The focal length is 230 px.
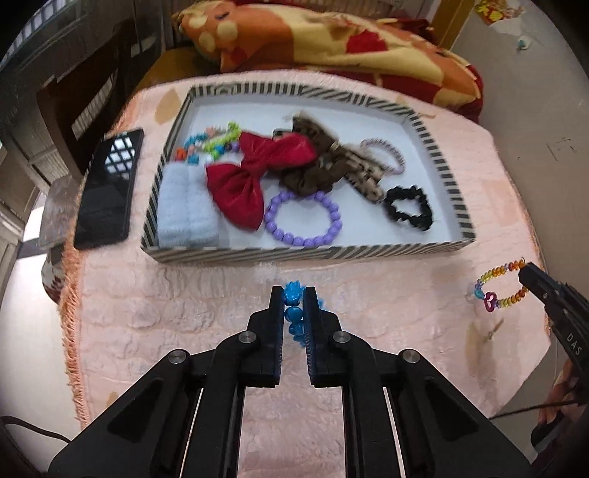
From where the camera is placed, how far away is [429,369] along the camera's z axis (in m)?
0.057

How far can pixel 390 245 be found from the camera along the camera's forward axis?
17.4 cm

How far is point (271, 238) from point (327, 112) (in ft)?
0.688

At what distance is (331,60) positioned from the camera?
0.909 feet

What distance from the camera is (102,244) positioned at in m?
0.168

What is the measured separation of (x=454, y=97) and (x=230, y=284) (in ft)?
1.786

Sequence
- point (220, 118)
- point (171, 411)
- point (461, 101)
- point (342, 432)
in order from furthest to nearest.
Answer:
point (461, 101), point (220, 118), point (342, 432), point (171, 411)

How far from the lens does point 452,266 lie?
224 millimetres

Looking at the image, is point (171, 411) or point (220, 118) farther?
point (220, 118)

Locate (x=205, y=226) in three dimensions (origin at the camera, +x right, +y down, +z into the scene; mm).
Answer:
(-65, -11, 162)

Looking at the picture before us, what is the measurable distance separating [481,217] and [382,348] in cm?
27.9

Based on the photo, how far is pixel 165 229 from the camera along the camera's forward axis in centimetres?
14.8

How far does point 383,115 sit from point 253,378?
14.48 inches

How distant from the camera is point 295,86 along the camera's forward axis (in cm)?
25.0

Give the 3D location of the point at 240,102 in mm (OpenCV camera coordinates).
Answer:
(-70, -190, 263)

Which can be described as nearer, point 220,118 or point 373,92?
point 220,118

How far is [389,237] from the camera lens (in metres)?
0.220
